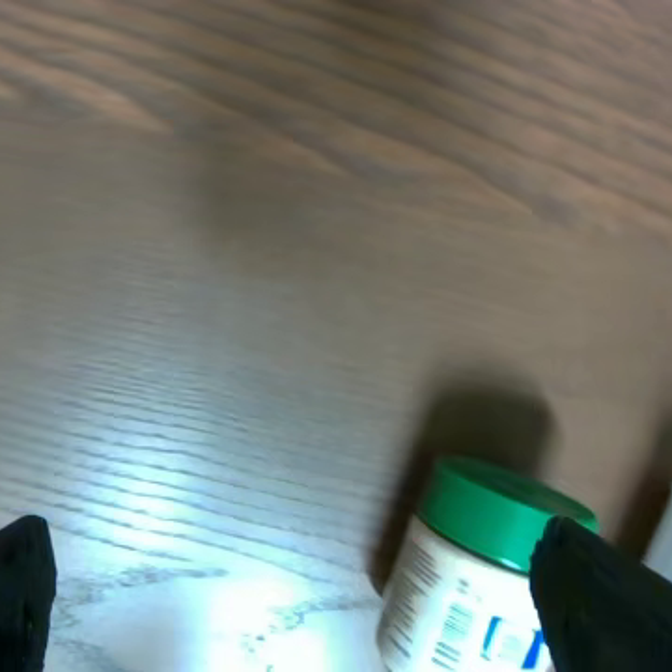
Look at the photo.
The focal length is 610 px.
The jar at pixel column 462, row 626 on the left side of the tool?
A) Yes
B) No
B
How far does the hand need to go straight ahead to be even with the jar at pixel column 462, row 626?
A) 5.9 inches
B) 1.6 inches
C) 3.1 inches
C
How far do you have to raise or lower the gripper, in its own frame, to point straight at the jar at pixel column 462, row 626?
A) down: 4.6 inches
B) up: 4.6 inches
A
